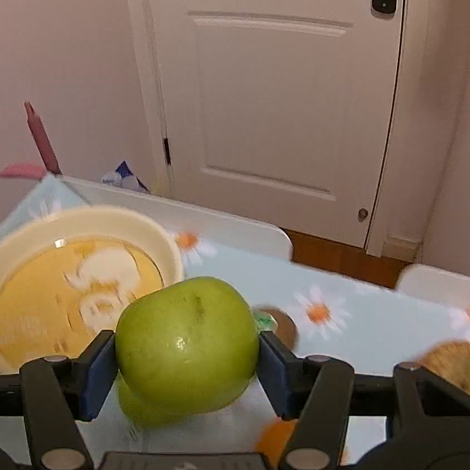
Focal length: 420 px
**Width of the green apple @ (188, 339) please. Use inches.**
1.7

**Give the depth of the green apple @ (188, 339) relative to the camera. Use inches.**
4.5

